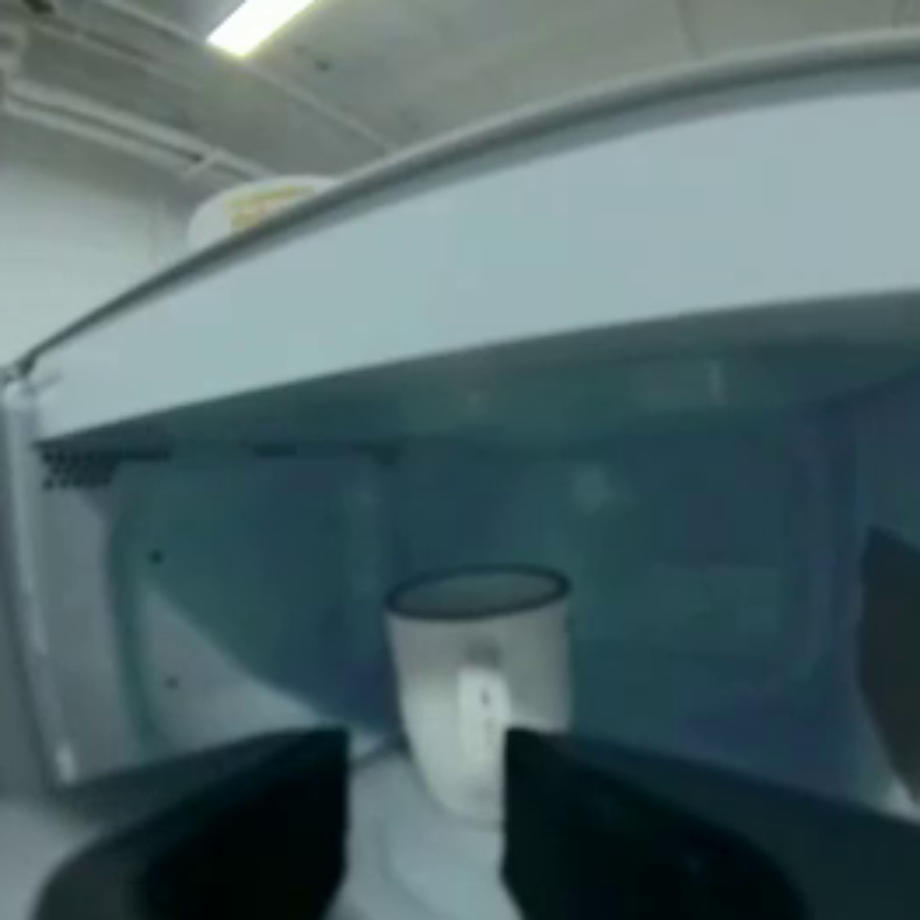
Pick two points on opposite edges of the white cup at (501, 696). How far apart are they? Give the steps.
True size ≈ 6.3 cm
Opposite edges: (400, 696), (568, 696)
Size in pixels = 568 − 400 = 168 px
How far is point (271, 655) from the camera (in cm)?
28.9
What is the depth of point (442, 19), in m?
2.747
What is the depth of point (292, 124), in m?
3.550
